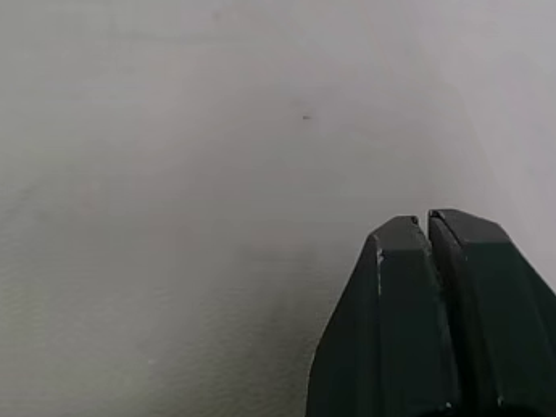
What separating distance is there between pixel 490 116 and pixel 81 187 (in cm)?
9.3

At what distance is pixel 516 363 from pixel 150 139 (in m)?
0.083

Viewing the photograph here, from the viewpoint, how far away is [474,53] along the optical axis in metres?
0.157

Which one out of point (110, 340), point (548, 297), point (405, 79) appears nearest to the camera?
point (548, 297)

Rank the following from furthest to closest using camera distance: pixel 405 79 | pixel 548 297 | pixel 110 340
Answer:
1. pixel 405 79
2. pixel 110 340
3. pixel 548 297

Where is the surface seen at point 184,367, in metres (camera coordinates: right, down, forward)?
(-0.015, 0.025, 0.106)

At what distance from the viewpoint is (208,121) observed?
0.423 ft

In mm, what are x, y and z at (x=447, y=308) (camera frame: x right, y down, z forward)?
(19, 11, 72)

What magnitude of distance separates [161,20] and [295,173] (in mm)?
45

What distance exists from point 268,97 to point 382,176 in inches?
1.16

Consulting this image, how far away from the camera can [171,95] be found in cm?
13.0

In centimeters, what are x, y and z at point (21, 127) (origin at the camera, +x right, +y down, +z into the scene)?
(-4.6, -1.5, 11.9)

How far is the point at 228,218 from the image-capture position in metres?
0.120

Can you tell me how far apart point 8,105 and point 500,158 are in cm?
10.3

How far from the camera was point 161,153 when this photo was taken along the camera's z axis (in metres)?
0.123

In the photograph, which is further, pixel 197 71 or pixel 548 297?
pixel 197 71

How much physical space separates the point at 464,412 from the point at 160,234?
0.069m

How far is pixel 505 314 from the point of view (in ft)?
0.218

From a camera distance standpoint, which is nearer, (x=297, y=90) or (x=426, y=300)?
(x=426, y=300)

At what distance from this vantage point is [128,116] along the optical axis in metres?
0.125

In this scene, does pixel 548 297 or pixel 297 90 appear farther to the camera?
pixel 297 90

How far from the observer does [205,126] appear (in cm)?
12.8

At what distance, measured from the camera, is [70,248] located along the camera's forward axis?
11.2 cm
